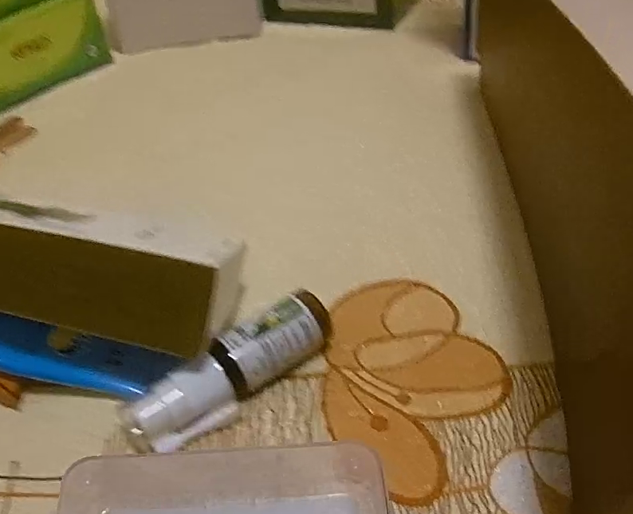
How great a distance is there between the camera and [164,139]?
1.276ft

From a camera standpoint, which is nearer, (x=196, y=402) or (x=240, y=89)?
(x=196, y=402)

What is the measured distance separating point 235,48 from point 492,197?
291 mm

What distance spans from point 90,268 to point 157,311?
0.029 meters

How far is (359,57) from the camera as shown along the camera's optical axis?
0.472m

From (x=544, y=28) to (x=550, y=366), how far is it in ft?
0.472

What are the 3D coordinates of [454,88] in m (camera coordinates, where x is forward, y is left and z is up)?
(0.422, -0.103, 0.126)

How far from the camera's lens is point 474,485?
0.192 metres

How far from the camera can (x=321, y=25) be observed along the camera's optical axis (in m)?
0.537

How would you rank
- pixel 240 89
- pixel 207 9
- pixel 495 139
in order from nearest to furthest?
pixel 495 139 → pixel 240 89 → pixel 207 9

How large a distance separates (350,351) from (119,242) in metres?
0.101

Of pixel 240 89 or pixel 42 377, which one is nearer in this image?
pixel 42 377

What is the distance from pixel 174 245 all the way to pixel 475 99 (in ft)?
0.928

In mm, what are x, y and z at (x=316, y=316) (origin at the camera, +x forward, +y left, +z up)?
(230, 0, -23)

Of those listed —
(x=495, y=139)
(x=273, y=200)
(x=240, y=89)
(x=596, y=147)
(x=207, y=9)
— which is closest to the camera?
(x=596, y=147)

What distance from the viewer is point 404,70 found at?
449 millimetres

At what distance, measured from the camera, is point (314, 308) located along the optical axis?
232 millimetres

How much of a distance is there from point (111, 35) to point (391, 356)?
1.496ft

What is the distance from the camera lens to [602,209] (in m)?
0.180

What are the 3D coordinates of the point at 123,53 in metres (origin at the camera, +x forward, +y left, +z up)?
(0.527, 0.173, 0.201)

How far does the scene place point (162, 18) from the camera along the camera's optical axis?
1.664 feet

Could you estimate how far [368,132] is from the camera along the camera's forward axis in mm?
377
